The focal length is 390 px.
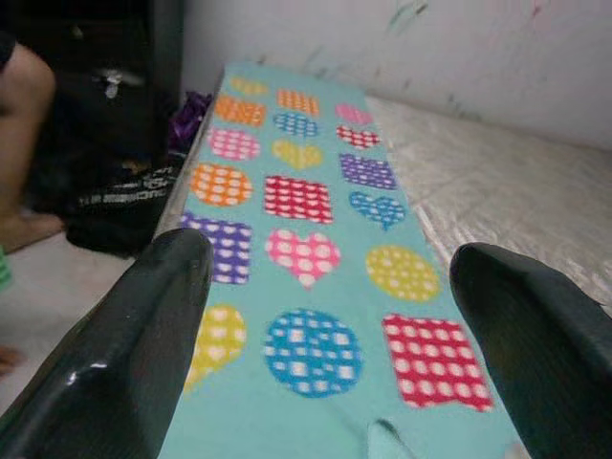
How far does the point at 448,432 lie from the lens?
0.457 m

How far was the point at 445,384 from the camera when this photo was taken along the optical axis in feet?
1.677

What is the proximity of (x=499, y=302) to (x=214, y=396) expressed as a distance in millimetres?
409

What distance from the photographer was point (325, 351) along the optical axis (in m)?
0.507

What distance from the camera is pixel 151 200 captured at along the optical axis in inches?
38.51

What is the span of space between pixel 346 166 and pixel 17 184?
739 millimetres

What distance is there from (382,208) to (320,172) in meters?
0.160

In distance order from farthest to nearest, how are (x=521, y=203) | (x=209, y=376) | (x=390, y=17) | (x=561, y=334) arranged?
(x=390, y=17) → (x=521, y=203) → (x=209, y=376) → (x=561, y=334)

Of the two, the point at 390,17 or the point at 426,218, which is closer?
the point at 426,218

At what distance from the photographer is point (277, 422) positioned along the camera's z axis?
42.0 centimetres

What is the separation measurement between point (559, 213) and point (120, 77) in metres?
1.177

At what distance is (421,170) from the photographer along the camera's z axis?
101.4 centimetres

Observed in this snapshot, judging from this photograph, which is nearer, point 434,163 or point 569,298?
point 569,298

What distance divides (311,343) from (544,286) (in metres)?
0.460

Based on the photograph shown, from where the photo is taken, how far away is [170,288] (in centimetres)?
7.2

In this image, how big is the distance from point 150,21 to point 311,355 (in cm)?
84.4

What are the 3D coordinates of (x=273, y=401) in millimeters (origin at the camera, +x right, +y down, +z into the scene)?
(-40, 192, 438)

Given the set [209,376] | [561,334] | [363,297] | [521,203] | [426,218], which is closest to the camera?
[561,334]

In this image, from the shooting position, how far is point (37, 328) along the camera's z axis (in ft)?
2.792

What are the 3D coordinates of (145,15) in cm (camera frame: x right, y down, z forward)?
(-37.6, -49.2, 89.2)

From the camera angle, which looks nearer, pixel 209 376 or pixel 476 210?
pixel 209 376

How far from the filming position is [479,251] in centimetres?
9.1

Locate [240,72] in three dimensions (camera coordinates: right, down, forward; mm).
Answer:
(-211, -482, 1189)
